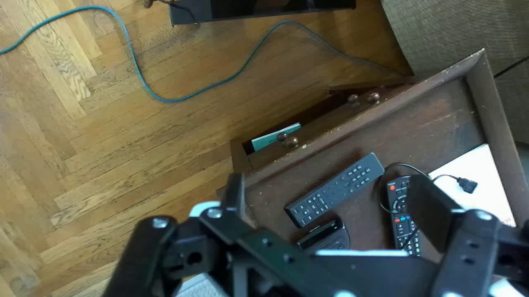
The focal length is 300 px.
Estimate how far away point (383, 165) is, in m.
0.547
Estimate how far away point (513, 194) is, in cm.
56.9
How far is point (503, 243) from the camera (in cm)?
10.9
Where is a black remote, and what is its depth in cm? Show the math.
Pixel: (340, 188)
Edges: (291, 218), (380, 163)
Apparent size = √((380 − 291)² + (218 − 163)²) = 105 px
Real size ≈ 17.9 cm
Depth = focal length × real size / apparent size = 300 × 17.9 / 105 = 51.1 cm
